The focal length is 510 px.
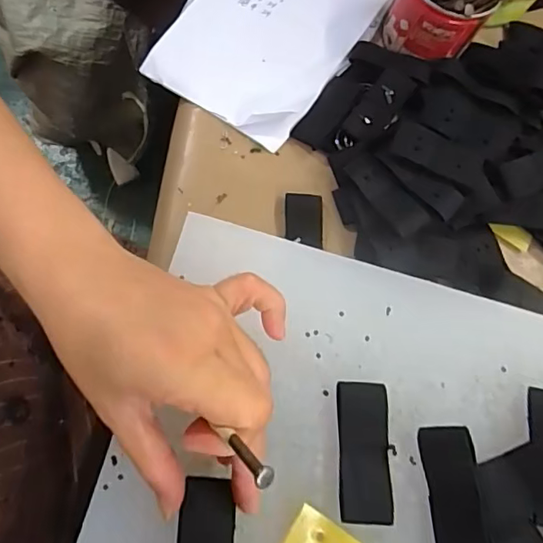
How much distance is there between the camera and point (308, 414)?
0.30 meters

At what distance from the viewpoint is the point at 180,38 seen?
0.37 metres

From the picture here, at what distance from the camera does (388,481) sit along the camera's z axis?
294 millimetres

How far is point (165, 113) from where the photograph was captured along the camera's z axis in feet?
2.76

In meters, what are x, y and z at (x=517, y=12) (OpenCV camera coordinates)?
(0.206, -0.220, 0.402)

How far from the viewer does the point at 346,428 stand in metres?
0.30

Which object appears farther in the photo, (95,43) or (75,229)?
(95,43)

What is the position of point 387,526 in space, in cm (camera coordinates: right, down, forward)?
(5.3, 11.4, 28.9)

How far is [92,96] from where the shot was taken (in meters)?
0.78

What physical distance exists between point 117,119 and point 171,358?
736 millimetres

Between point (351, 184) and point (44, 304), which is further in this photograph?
point (351, 184)

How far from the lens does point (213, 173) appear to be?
0.35 m

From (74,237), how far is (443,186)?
9.21 inches

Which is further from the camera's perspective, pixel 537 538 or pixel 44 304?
pixel 537 538

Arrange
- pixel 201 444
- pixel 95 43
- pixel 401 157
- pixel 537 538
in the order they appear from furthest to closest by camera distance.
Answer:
pixel 95 43
pixel 401 157
pixel 537 538
pixel 201 444

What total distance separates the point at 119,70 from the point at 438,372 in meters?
0.69

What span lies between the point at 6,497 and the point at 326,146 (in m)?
0.29

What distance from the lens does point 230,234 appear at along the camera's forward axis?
307 mm

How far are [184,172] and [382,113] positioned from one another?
15.0 centimetres

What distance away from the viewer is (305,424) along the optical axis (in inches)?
11.70

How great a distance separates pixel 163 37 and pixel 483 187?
260mm

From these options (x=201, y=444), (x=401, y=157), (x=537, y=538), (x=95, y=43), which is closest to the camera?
(x=201, y=444)

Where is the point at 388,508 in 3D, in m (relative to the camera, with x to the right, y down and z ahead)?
(0.054, 0.107, 0.291)
